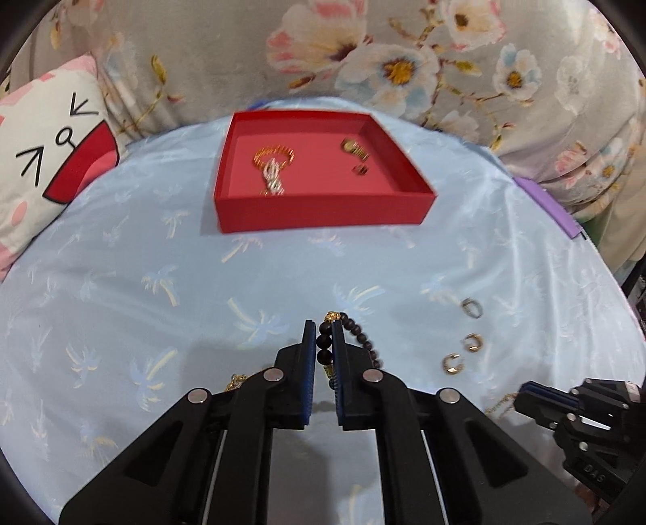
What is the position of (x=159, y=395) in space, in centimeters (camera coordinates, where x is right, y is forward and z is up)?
(-11.4, 12.6, -9.3)

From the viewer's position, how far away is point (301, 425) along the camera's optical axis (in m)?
0.067

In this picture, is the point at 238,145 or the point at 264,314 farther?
the point at 238,145

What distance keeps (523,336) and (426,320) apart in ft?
0.407

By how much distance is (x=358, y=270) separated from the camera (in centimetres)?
23.1

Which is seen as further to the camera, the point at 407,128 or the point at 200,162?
the point at 407,128

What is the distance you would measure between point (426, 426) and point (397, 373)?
0.106m

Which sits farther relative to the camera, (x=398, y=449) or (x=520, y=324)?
(x=520, y=324)

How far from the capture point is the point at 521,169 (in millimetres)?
518

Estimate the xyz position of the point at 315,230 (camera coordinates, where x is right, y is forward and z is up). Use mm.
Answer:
(-8, 263, 33)

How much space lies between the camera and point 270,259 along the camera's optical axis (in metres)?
0.228

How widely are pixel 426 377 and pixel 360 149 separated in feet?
1.125

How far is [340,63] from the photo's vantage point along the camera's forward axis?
0.363m

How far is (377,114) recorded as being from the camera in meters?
0.436

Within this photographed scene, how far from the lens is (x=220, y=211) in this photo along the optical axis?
0.722ft

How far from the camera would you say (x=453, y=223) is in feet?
1.017

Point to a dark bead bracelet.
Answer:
[363, 341]

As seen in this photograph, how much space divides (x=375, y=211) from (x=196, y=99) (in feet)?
1.403

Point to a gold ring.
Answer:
(355, 149)

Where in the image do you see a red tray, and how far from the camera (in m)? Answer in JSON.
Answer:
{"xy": [323, 210], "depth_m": 0.246}
